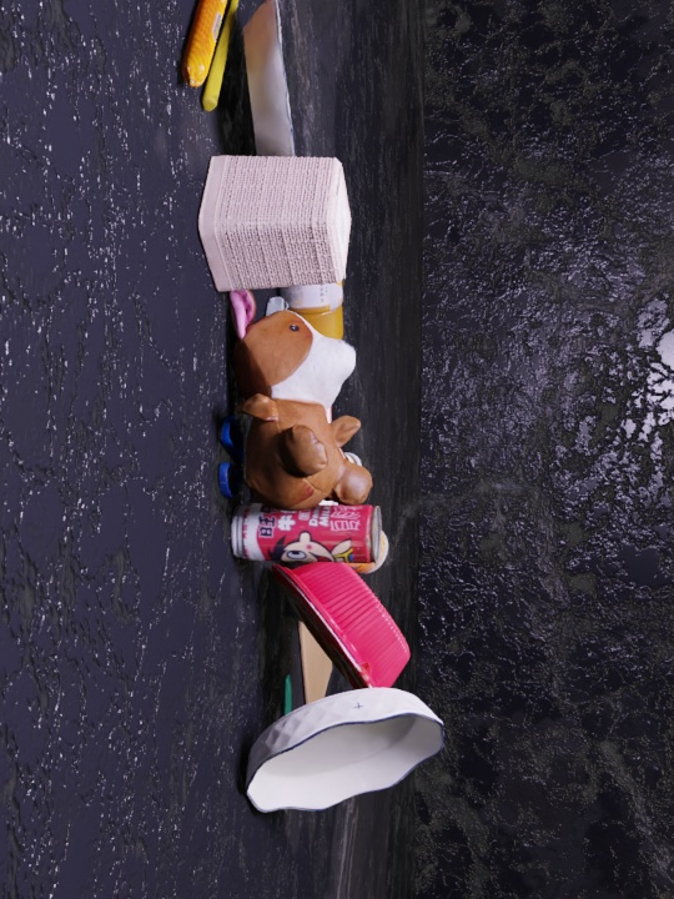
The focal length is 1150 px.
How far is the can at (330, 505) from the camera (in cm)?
130.3
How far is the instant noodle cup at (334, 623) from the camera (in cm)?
119.1
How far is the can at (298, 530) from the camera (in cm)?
105.4
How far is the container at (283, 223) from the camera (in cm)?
96.8
